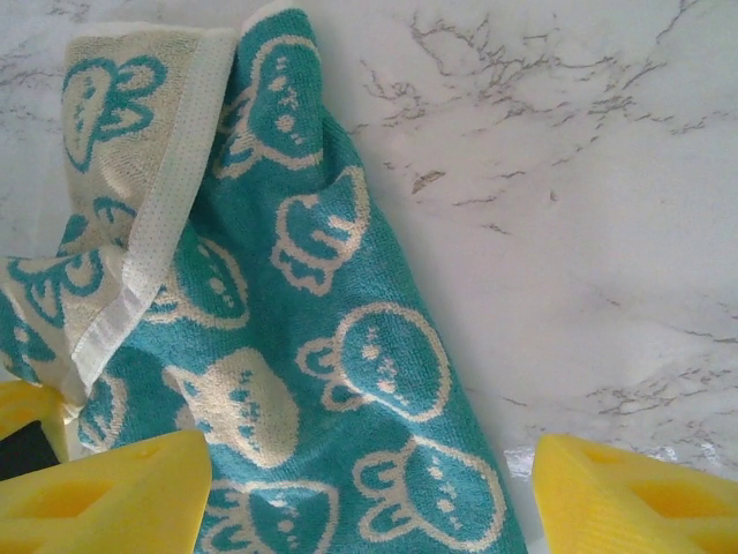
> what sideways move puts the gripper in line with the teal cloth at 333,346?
16 mm to the left
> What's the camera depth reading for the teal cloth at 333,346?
184 mm
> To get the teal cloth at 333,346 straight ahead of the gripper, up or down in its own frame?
down
